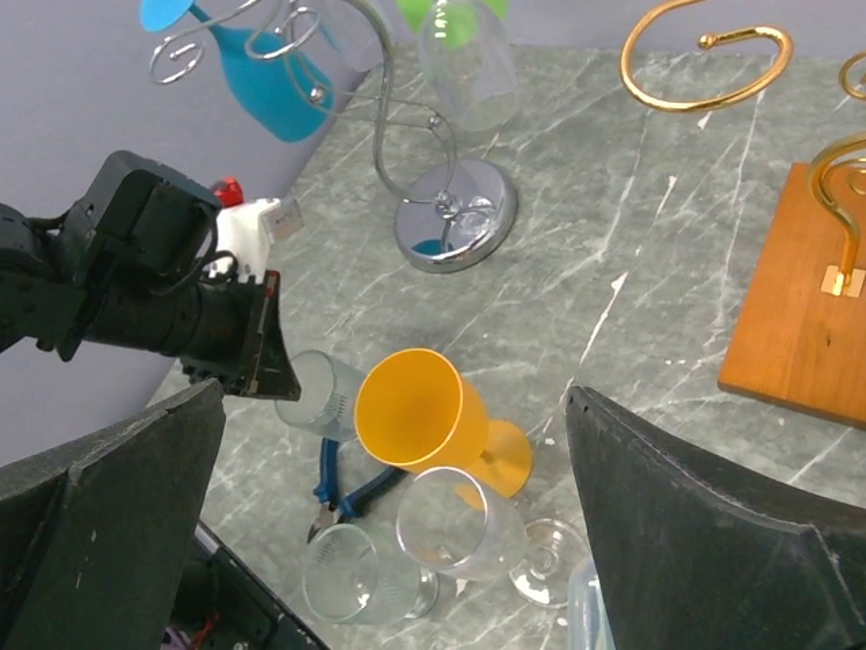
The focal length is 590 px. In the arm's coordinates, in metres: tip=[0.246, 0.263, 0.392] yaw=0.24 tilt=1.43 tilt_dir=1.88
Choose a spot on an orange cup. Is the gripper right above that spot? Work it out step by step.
Orange cup: at (425, 429)
Spot straight below the gripper: (646, 577)
Offset right in the picture ≈ -0.131 m
Offset up in the picture ≈ 0.105 m
Picture right, in the arm's axes = (cos(yaw), sin(yaw)) = (cos(0.24), sin(0.24)) = (0.971, 0.238)
Picture up, in the arm's axes = (-sin(yaw), cos(yaw)) = (-0.238, 0.971)
Move = offset right × picture right + offset up × picture up = -0.131 × (0.971, 0.238) + 0.105 × (-0.238, 0.971) = (-0.152, 0.071) m
New position = tip + move = (0.246, 0.263) + (-0.152, 0.071) = (0.094, 0.334) m
Length of the move = √((-0.152)² + 0.071²) = 0.168 m
Lined up (within 0.02 m)? 0.168 ≥ 0.02, so no
